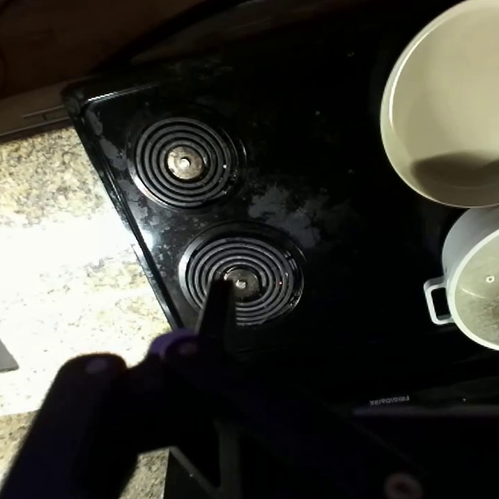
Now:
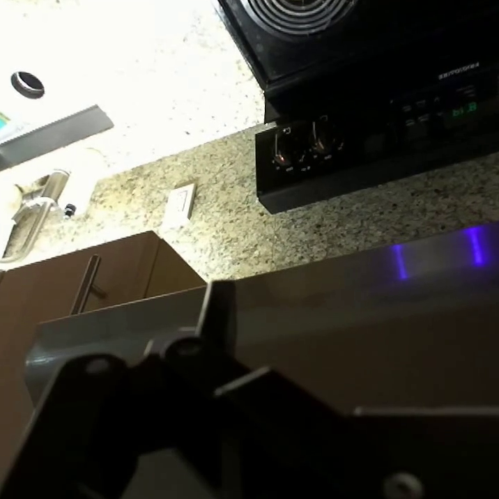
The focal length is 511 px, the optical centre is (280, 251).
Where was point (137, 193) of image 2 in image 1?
hidden
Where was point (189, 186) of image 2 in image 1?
hidden
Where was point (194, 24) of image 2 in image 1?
[130, 292]
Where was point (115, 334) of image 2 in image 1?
out of view
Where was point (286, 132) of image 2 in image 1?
hidden
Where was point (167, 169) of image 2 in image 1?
hidden
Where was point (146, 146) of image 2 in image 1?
hidden
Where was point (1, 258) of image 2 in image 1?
out of view
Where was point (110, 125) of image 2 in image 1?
[14, 365]
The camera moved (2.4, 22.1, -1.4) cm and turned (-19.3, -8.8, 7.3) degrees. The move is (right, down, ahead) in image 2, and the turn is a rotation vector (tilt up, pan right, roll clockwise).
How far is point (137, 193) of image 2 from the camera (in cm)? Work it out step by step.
Same point in image 1: hidden, so can't triangulate
Depth by eye ≈ 123.9 cm
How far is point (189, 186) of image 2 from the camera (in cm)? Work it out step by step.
Same point in image 1: hidden, so can't triangulate
Depth by eye ≈ 115.1 cm
